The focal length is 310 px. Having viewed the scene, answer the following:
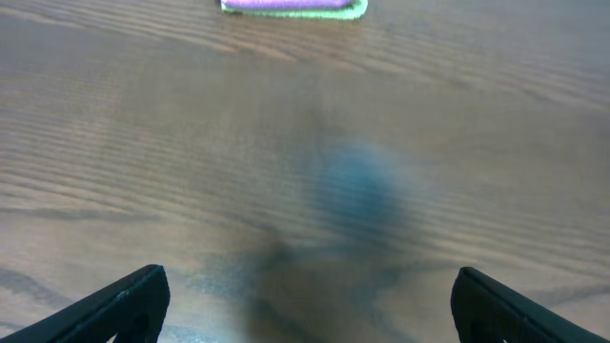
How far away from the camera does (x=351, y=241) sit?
0.234m

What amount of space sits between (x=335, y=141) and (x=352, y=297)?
0.423 feet

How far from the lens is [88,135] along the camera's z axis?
0.257 meters

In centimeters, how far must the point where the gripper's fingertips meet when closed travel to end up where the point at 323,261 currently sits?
13.5

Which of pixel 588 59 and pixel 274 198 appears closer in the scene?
pixel 274 198

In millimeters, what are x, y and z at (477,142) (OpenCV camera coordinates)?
(159, -28, 287)

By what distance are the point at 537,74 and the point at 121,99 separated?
1.392ft

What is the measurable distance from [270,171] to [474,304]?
0.192 m

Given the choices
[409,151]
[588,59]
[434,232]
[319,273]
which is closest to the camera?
[319,273]

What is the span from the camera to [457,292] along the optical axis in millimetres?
92

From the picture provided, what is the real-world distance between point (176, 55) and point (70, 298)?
225 millimetres

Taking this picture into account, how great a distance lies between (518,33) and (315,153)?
303 mm

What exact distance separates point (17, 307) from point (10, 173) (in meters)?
0.104

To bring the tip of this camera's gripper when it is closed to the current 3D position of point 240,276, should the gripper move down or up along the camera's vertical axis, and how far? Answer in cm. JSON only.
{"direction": "down", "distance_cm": 4.0}

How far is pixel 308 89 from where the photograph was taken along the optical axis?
0.299m

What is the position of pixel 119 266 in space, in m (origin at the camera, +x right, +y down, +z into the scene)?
(-0.130, 0.065, 0.213)

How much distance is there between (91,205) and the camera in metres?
0.231

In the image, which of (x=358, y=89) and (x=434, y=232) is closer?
(x=434, y=232)

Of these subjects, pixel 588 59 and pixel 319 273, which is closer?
pixel 319 273

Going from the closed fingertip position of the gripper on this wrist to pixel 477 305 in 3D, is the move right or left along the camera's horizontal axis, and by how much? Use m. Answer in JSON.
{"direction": "right", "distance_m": 0.046}

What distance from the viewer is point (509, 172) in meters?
0.274

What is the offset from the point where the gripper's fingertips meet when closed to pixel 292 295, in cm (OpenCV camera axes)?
(-0.9, 5.2, 11.8)

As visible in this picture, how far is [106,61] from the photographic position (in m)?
0.294

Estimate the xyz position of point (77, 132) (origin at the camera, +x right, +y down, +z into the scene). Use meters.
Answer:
(-0.193, -0.033, 0.257)

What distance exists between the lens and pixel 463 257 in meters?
0.236

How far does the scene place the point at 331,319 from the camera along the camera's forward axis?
0.686 ft

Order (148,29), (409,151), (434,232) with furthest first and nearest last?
(148,29)
(409,151)
(434,232)
